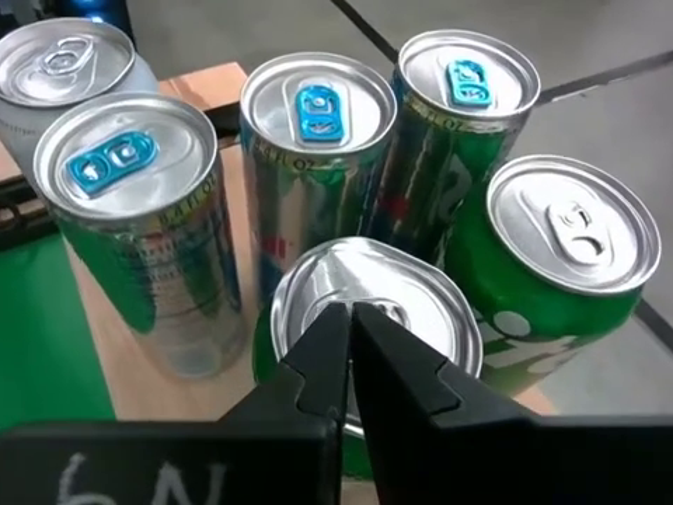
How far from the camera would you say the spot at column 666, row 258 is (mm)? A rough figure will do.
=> 1548 mm
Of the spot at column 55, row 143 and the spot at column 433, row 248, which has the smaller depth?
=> the spot at column 55, row 143
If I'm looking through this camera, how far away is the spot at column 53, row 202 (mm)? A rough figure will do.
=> 118 mm
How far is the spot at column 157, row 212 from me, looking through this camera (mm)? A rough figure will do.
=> 122 mm
